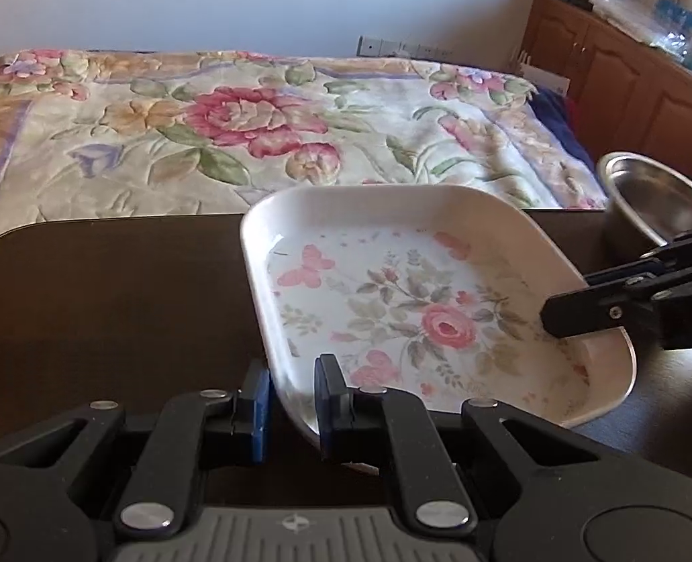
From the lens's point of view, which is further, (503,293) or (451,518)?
(503,293)

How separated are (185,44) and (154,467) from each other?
6.267ft

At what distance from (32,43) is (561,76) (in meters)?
2.075

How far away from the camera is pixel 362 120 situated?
95.7 centimetres

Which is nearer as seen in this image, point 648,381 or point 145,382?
point 145,382

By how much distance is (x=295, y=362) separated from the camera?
17.2 centimetres

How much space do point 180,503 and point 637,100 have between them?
1.822m

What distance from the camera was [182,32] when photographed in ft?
5.296

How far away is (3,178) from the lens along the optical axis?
1.921 ft

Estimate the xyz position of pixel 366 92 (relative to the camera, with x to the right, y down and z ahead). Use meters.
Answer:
(0.050, -0.417, 1.054)

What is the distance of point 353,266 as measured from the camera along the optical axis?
0.214 metres

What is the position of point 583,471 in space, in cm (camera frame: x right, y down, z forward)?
(3.9, 3.1, 7.0)

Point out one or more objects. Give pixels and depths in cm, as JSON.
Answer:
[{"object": "dark table", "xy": [79, 298], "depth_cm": 19.1}, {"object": "plate", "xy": [428, 311], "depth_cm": 20.3}, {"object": "bed", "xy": [225, 123], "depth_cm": 84.2}]

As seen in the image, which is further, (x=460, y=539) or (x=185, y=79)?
(x=185, y=79)

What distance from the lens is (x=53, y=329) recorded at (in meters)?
0.178

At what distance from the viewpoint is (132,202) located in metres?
0.642

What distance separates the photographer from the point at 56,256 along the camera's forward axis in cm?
20.5

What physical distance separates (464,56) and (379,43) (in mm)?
403
